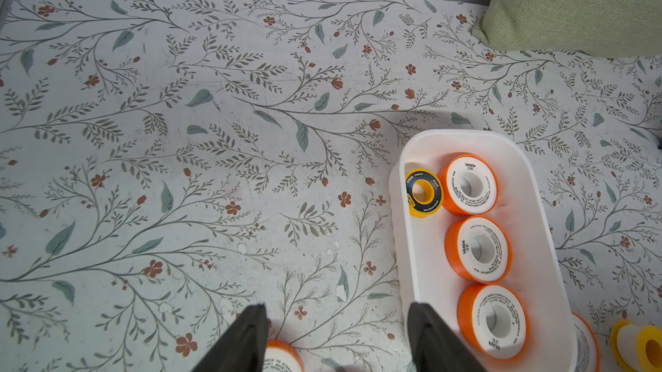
To aim at the floral cloth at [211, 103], where should the TCP go, across and up or down?

left by 158 mm, up by 16 mm

Along the tool's pointing axis, how far past the tip is the black-faced yellow roll at [423, 183]?

218 mm

Identify whether the black-faced yellow roll at [423, 183] is left or right of the gripper in the image.

right

If the gripper moves 530 mm in the direction it points, is it still short of the floral cloth, or not? Return a boolean.

false

